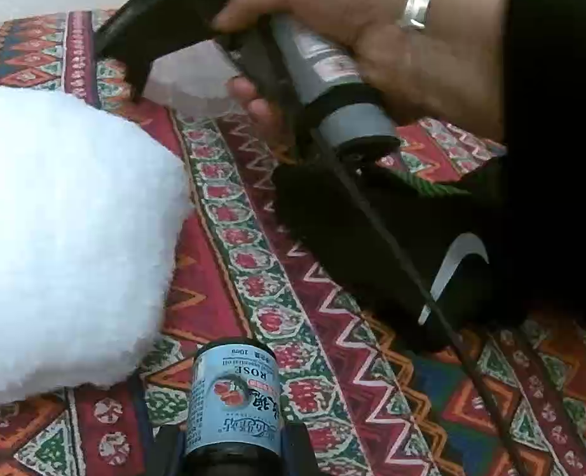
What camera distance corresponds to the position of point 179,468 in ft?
0.269

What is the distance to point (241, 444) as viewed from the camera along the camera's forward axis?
3.41 inches

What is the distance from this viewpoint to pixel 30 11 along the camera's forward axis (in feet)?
1.370

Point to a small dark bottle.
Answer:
[234,391]

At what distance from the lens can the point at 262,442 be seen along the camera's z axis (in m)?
0.090

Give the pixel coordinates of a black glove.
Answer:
[372, 258]
